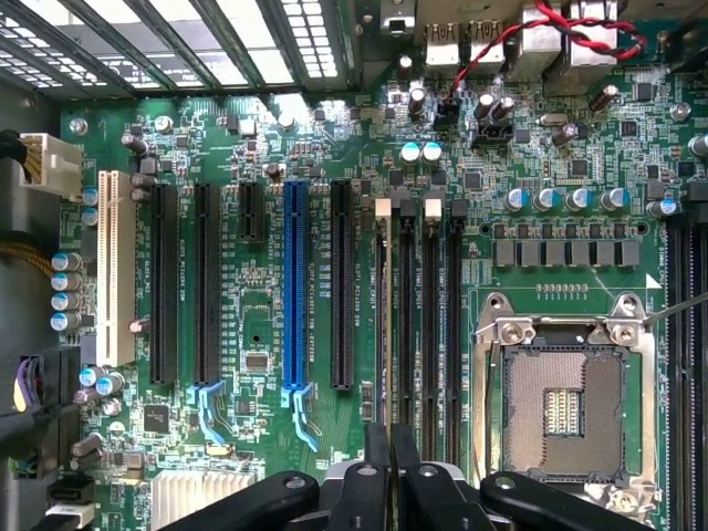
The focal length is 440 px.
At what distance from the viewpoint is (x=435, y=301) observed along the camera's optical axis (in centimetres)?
19.2

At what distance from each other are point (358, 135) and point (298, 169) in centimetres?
3.2

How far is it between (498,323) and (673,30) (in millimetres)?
141

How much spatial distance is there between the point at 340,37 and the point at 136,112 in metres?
0.110

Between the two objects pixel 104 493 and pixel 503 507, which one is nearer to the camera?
pixel 503 507

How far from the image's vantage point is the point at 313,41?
0.514 feet

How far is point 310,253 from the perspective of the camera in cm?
19.8

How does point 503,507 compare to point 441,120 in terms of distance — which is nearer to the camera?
point 503,507

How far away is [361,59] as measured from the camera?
0.619ft

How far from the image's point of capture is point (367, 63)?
0.196 meters

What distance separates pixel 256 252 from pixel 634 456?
0.616 ft

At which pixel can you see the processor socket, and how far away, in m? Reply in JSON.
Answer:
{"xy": [564, 410], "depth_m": 0.187}

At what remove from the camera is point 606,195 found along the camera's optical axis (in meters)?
0.184

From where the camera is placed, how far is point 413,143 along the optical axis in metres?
0.186

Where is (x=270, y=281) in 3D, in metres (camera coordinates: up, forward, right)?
(-0.005, 0.199, -0.038)

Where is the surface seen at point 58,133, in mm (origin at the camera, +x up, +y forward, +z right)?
(66, 207, -142)

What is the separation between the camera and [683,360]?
184 mm

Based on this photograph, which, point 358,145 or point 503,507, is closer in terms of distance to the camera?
point 503,507
